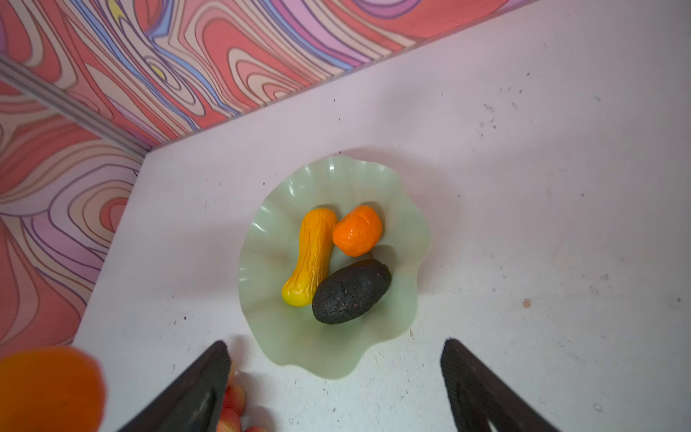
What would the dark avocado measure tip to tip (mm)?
92
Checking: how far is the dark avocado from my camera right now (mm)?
255
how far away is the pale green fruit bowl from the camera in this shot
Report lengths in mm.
322
